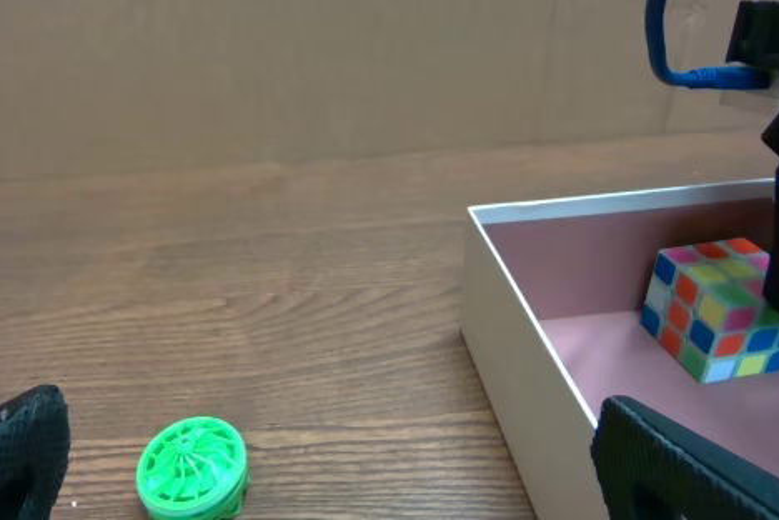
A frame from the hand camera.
- Are my fingertips within 18 cm of the cube at (711,320)?
- No.
